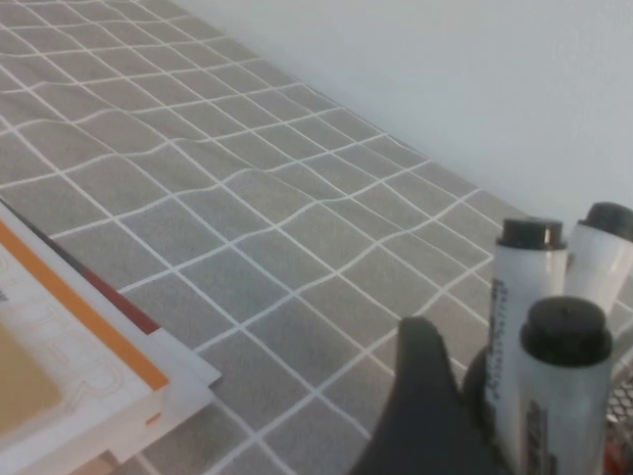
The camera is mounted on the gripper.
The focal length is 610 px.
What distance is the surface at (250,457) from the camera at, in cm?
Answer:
Around 23.6 cm
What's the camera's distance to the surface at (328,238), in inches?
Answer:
Around 14.7 in
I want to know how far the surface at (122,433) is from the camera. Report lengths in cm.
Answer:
Around 21.6 cm
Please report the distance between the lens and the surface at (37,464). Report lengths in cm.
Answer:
Around 18.9 cm
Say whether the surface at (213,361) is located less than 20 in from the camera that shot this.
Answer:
Yes
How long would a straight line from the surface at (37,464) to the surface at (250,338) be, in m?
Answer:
Around 0.114 m
